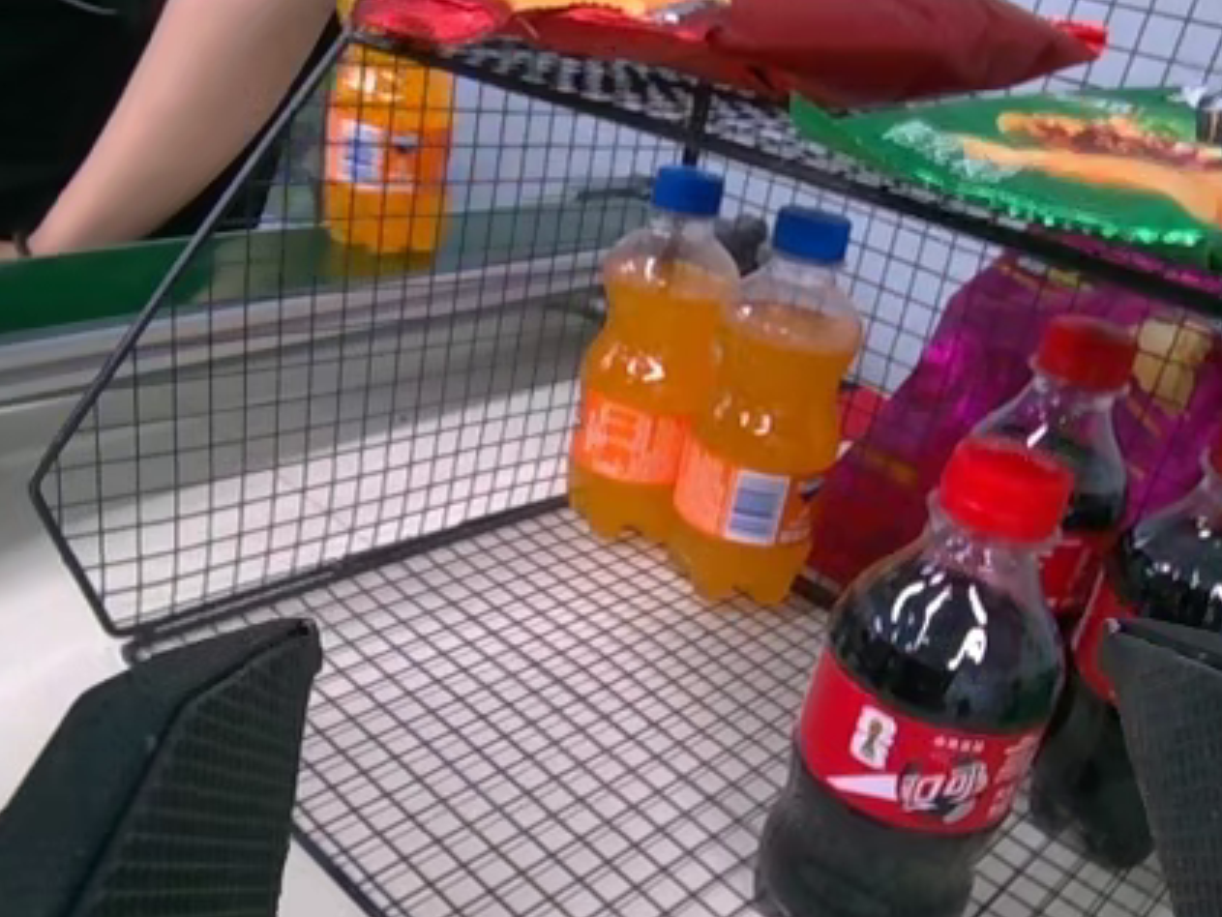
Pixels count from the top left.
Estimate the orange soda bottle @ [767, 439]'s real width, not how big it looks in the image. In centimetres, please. 5 cm
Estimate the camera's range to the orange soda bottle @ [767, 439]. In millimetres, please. 439 mm
